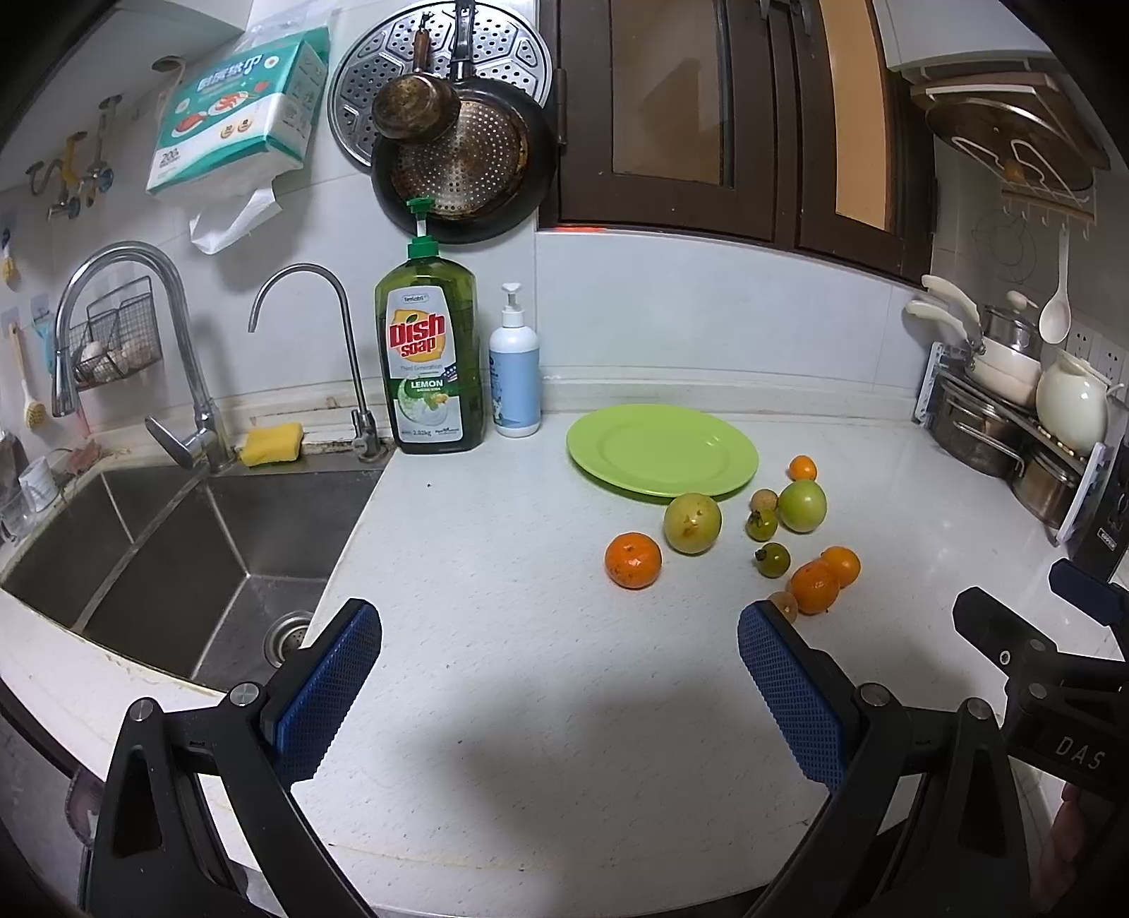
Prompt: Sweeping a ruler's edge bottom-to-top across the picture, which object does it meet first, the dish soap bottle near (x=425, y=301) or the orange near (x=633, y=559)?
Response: the orange

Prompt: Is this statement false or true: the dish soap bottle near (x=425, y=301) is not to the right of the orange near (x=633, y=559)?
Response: true

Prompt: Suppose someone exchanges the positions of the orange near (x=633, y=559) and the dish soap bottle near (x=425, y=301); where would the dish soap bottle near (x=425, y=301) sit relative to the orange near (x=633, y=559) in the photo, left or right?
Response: right

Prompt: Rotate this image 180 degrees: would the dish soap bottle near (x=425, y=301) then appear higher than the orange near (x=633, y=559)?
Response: no

